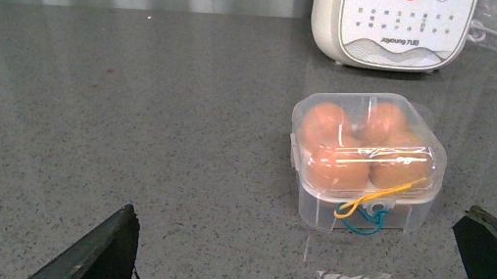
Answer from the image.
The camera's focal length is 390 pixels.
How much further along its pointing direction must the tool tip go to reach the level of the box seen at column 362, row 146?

0.154 meters.

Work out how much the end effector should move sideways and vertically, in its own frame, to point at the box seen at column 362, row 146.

Right by 0.060 meters, down by 0.070 meters.

